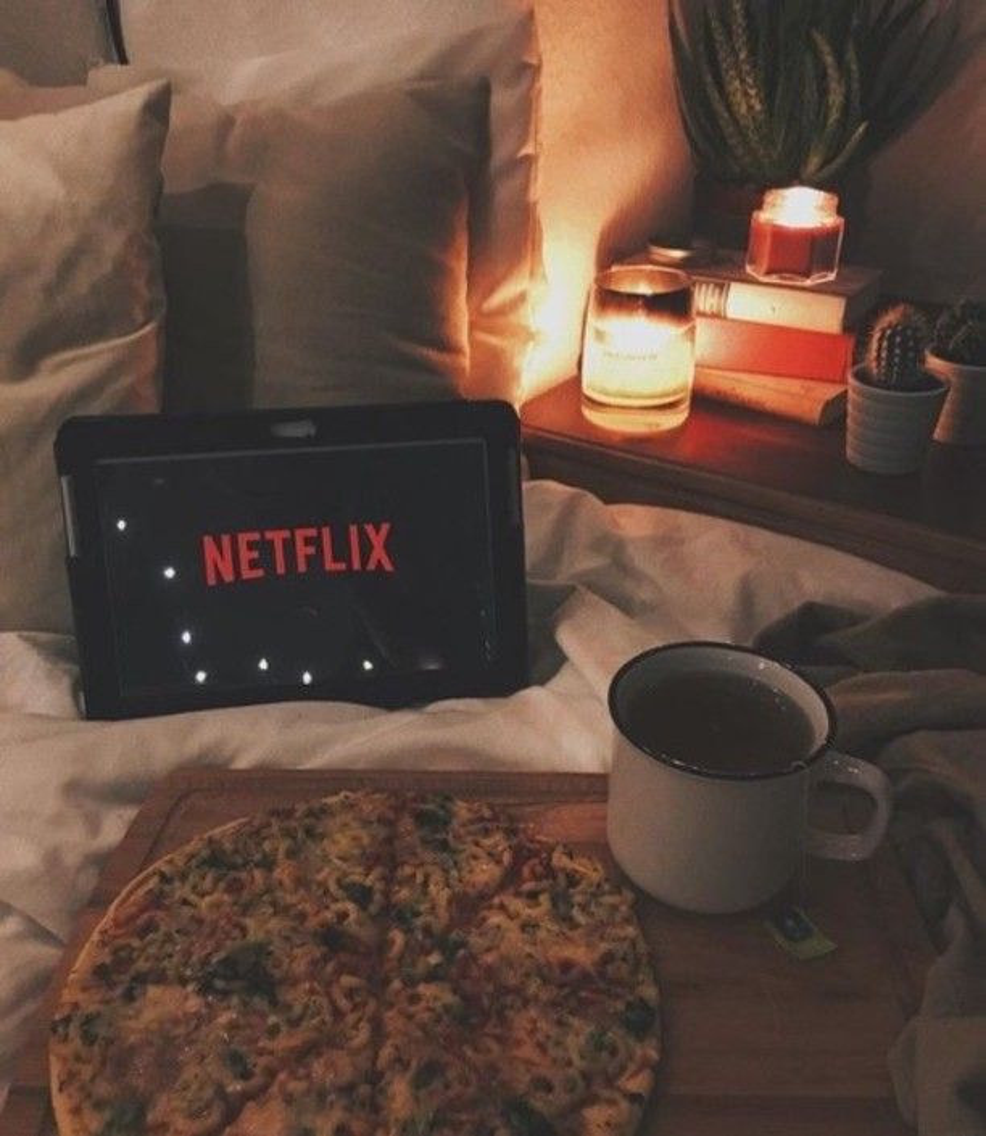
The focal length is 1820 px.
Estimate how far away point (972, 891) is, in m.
0.88
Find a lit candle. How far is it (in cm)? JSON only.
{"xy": [638, 350], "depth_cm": 129.1}
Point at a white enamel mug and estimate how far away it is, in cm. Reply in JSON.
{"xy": [722, 808], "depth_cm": 83.0}
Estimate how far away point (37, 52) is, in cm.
130.0
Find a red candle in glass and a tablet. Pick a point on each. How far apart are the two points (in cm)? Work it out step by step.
Red candle in glass: pixel (795, 236), depth: about 132.8 cm
Tablet: pixel (294, 556), depth: about 99.6 cm
Difference across the image: about 40.6 cm
Depth difference = 132.8 - 99.6 = 33.2 cm
Total distance = sqrt(difference across the image^2 + depth difference^2) = sqrt(40.6^2 + 33.2^2) = 52.4 cm
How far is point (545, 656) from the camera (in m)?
1.04
